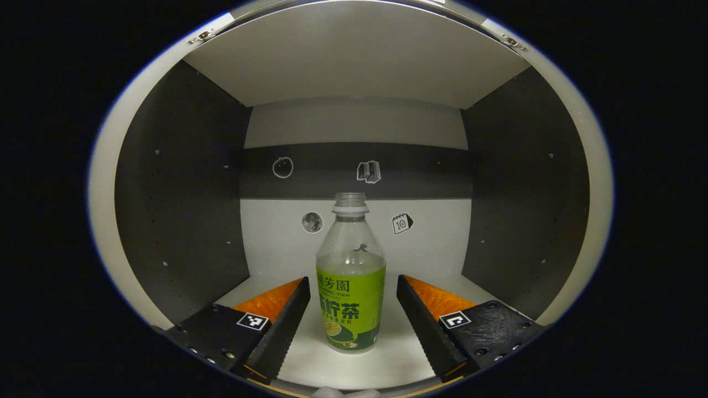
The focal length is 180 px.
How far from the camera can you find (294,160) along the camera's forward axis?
0.289m

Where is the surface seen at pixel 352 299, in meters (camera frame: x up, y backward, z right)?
(-0.095, -0.127, -0.001)

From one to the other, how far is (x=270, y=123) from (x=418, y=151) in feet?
0.948

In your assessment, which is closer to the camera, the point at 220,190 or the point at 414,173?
the point at 220,190

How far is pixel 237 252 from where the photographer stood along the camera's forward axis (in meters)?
0.274

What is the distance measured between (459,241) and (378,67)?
40.3cm

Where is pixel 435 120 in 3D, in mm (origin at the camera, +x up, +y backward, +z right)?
(192, -308, 174)

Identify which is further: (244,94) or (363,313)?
(244,94)

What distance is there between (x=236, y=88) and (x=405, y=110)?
33.5 cm

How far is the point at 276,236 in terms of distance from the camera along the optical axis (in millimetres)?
289

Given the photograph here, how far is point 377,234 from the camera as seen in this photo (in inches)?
12.02

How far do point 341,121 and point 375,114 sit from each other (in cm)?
6.9

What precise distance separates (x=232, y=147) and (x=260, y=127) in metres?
0.070

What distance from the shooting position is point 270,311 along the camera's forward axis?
0.284ft

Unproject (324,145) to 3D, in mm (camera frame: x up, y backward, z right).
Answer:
(110, -293, -50)

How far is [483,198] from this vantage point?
277 millimetres

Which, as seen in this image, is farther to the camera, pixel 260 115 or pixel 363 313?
pixel 260 115

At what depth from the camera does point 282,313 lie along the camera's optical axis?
0.286ft

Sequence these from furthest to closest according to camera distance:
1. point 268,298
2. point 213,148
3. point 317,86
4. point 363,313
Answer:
point 317,86, point 213,148, point 363,313, point 268,298

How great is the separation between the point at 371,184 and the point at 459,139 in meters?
0.235

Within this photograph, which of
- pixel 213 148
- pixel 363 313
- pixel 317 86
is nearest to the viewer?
pixel 363 313

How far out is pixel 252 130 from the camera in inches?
10.94

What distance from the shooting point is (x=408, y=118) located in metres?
0.304
